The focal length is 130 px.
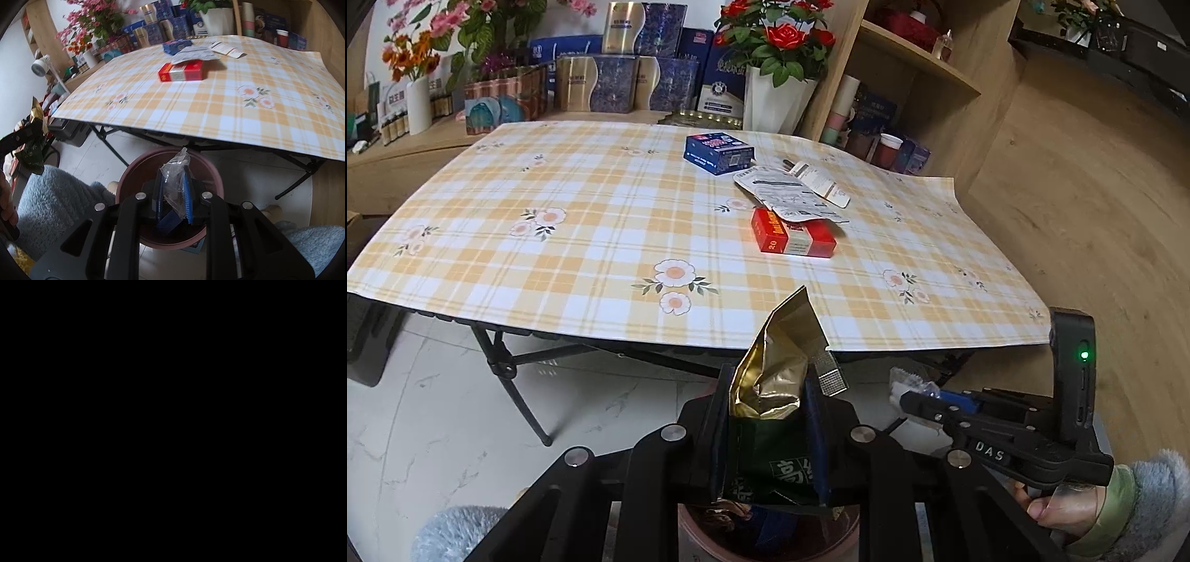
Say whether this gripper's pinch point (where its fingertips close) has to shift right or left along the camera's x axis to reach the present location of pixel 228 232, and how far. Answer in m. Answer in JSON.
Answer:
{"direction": "right", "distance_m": 0.025}

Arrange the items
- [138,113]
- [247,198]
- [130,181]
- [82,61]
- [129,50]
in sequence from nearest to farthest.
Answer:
[138,113], [130,181], [247,198], [129,50], [82,61]

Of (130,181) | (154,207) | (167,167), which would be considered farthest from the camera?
(130,181)

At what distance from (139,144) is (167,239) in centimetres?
65.9

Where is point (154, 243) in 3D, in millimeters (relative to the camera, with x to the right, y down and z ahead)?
(-37, 221, 211)

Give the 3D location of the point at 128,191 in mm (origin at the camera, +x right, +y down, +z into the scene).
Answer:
(-122, 150, 332)

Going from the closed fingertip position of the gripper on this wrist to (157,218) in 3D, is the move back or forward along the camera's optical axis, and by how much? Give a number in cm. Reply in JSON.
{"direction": "back", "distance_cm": 6.4}

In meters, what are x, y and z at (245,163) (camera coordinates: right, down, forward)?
(0.371, 0.128, 0.596)

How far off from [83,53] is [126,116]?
1294 millimetres

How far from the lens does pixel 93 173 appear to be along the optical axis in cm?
79.5

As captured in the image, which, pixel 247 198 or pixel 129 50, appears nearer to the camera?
pixel 247 198

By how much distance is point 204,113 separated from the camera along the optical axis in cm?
18.3

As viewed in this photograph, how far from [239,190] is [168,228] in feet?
1.294

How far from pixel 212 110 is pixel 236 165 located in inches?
20.75

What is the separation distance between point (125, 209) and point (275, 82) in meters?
0.309

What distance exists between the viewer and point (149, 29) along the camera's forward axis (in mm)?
659

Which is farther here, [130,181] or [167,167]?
[130,181]

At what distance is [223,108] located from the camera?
17.9cm

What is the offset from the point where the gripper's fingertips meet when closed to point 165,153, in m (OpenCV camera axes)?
(-0.022, 0.004, 0.227)

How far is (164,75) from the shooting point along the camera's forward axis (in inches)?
9.96

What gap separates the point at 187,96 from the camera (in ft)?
0.713

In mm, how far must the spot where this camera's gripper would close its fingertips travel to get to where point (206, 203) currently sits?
60

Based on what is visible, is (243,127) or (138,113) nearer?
(243,127)

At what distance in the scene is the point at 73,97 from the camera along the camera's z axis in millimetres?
441

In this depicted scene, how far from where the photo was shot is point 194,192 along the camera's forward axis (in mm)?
85

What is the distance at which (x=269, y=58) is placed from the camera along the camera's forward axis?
0.261 metres

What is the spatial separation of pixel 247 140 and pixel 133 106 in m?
0.197
